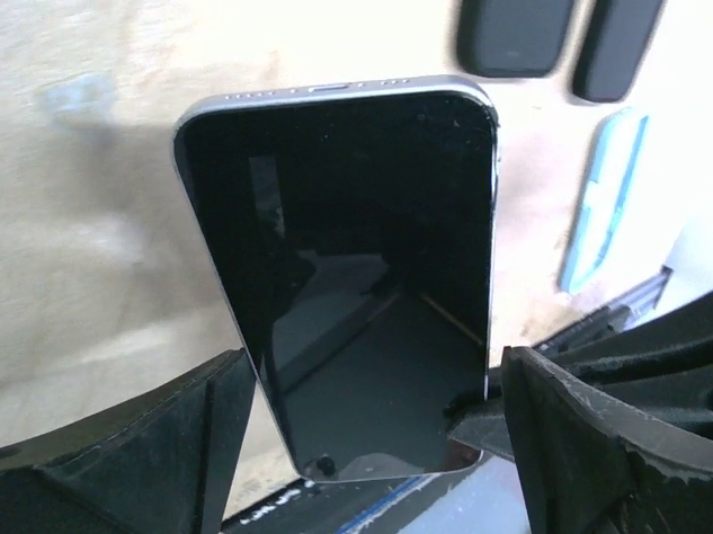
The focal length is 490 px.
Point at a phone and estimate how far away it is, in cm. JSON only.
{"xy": [339, 174], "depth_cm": 10.8}
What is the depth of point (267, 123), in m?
0.099
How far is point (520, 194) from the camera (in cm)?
29.6
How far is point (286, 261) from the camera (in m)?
0.123
